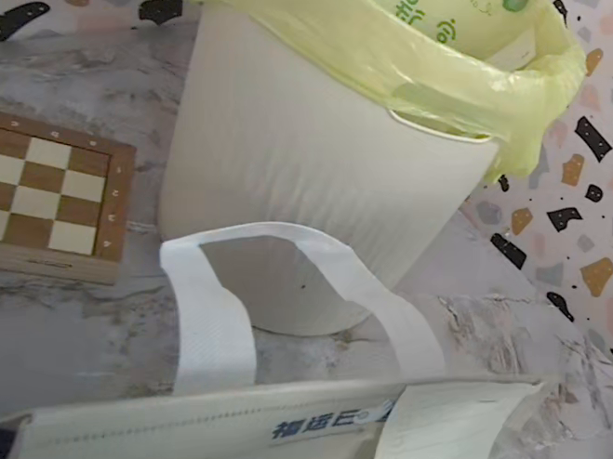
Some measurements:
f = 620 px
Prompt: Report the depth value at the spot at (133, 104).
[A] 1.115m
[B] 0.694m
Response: [B] 0.694m

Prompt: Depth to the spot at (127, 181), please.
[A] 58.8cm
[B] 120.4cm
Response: [A] 58.8cm

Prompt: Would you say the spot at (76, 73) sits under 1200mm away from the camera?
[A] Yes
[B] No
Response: [A] Yes

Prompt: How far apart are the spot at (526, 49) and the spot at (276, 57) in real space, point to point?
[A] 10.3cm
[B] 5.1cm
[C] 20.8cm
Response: [C] 20.8cm

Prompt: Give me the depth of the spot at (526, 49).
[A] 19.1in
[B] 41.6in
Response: [A] 19.1in

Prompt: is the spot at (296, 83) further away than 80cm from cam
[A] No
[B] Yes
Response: [A] No

